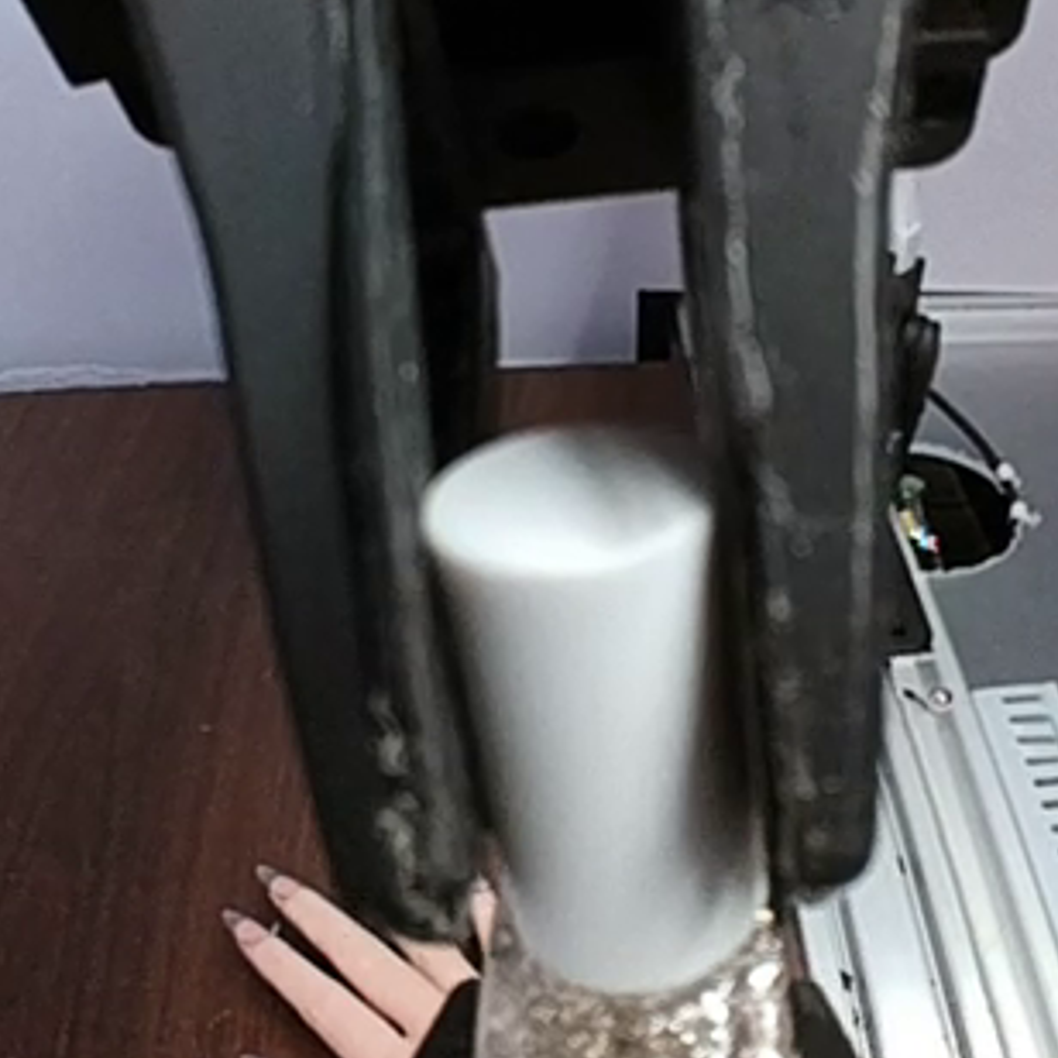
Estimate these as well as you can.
[request] Range to the white cap at <571, 537>? I need it in centimetres. Round it.
[reply] 5cm
